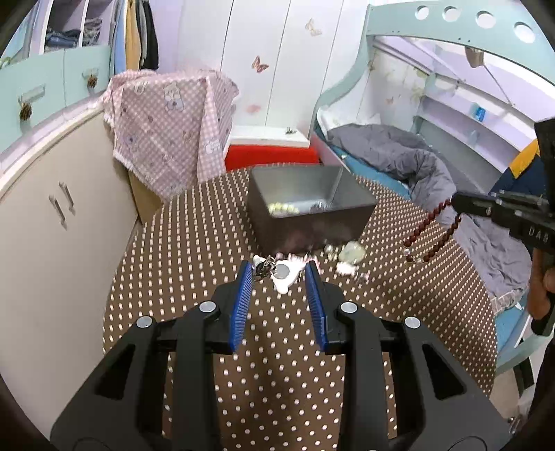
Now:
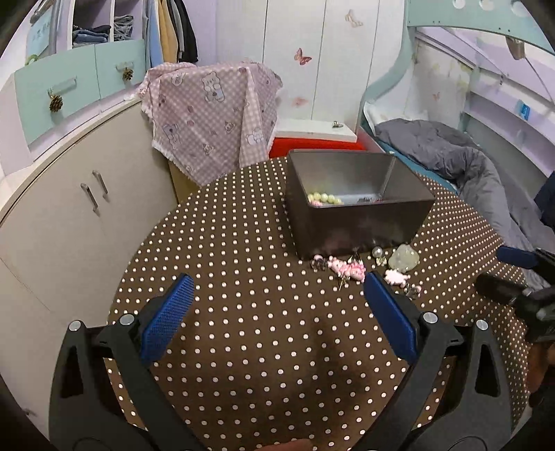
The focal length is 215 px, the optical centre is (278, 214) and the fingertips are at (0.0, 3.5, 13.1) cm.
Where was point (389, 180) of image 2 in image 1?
[336, 189]
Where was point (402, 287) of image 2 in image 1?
[352, 277]
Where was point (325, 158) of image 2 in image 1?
[282, 173]
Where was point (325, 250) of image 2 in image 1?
[285, 249]
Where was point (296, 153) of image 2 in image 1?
[256, 170]
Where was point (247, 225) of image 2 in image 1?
[216, 233]
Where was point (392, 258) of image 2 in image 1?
[342, 253]
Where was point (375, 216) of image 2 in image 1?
[325, 221]
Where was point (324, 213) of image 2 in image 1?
[283, 221]
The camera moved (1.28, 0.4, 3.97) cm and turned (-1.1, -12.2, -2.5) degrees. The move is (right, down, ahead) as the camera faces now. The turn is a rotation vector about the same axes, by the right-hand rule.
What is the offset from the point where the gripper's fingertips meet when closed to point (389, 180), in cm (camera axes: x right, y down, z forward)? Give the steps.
Match in image 1: (336, 189)
Lens distortion: too large to triangulate
Estimated depth ≈ 25.4 cm
Right of the camera ≈ 14.5 cm
Down from the camera ≈ -4.5 cm
Offset = (right, down, depth) - fingertips = (14.5, -4.5, 25.4) - (0.0, 3.5, 13.1) = (14.5, -8.0, 12.3) cm
Between the fingers? no
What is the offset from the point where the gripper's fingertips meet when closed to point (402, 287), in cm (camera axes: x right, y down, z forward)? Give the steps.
Match in image 1: (352, 277)
Lens distortion: too large to triangulate
Estimated depth ≈ 17.2 cm
Right of the camera ≈ 11.9 cm
Down from the camera ≈ 7.0 cm
Offset = (right, down, depth) - fingertips = (11.9, 7.0, 17.2) - (0.0, 3.5, 13.1) = (11.9, 3.5, 4.1) cm
Between the fingers? no
